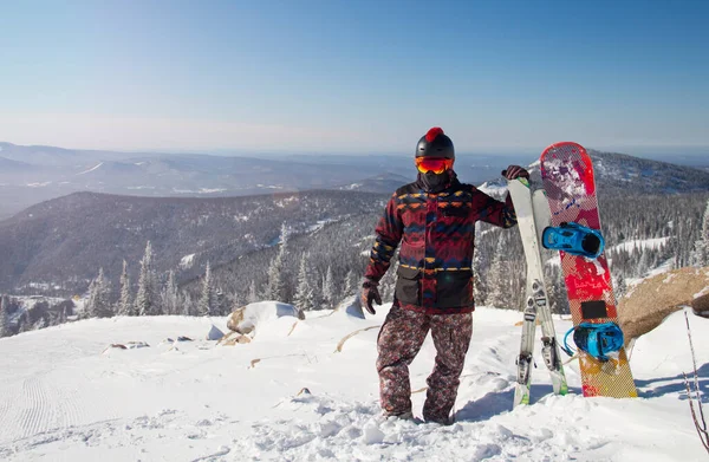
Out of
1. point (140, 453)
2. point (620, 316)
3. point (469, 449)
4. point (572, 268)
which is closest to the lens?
point (469, 449)

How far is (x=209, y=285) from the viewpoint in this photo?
47.2 metres

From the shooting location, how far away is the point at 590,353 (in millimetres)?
3609

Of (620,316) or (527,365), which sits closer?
(527,365)

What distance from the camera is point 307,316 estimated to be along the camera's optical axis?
23156mm

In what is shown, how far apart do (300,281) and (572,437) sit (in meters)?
39.8

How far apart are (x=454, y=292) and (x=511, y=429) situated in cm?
117

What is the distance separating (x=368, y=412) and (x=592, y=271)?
2422mm

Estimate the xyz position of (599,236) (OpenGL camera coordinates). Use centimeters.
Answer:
(209, -5, -357)

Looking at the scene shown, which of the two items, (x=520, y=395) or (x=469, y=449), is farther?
(x=520, y=395)

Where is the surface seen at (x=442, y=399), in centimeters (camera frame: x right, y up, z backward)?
(81, -155, -385)

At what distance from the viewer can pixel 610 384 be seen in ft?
11.7

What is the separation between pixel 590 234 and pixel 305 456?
9.30ft

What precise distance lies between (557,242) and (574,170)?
778 millimetres

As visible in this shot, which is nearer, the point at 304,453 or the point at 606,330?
the point at 304,453

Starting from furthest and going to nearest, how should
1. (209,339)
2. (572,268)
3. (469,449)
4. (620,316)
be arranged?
(209,339) → (620,316) → (572,268) → (469,449)

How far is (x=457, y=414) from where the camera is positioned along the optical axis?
403 cm

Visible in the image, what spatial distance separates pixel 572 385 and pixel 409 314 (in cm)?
206

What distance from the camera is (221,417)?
430 cm

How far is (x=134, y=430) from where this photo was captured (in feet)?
12.8

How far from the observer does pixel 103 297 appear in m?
46.8

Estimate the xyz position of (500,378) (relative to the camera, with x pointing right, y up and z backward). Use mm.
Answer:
(1599, -1618, -4594)

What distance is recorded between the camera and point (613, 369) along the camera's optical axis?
3.58 m
